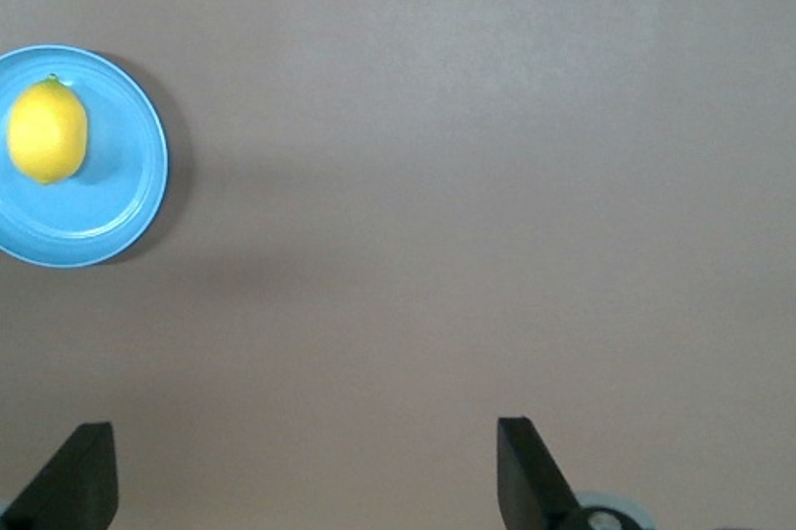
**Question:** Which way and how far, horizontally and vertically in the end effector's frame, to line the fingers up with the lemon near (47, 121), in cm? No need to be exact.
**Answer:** 23 left, then 7 up

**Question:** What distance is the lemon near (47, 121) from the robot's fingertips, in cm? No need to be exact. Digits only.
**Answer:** 45

